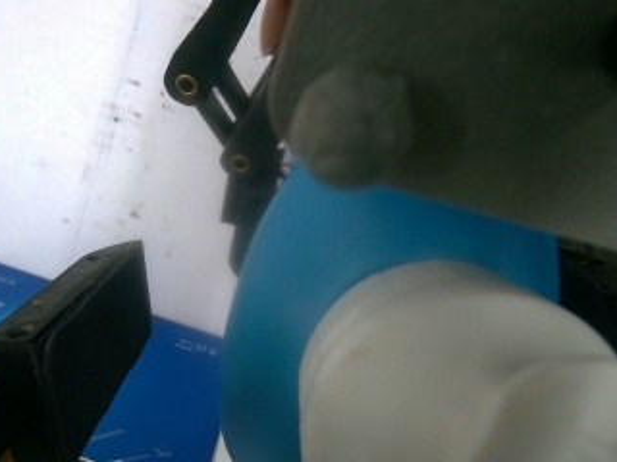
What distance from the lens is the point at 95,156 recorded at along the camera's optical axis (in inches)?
12.82

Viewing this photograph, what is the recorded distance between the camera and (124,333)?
8.7 centimetres

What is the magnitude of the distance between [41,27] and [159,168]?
0.136m

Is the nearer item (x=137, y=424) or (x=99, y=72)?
(x=137, y=424)

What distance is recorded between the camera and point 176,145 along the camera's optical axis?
1.071ft

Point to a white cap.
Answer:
[479,385]

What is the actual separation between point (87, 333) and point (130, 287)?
0.71 inches

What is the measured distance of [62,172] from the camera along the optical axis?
32.7cm

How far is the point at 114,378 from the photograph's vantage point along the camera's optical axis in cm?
8.3

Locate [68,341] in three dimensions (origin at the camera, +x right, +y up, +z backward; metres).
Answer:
(-0.040, -0.018, -0.067)

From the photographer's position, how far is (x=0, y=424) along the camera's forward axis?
0.194 ft

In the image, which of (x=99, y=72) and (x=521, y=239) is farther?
(x=99, y=72)

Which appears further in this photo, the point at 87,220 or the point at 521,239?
the point at 87,220

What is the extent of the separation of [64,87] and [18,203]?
103mm

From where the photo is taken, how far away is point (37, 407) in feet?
0.200

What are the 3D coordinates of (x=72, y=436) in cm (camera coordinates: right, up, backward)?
(-3.9, -3.4, -6.7)

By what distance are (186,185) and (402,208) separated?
28.9 centimetres

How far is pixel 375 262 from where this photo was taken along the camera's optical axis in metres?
0.069
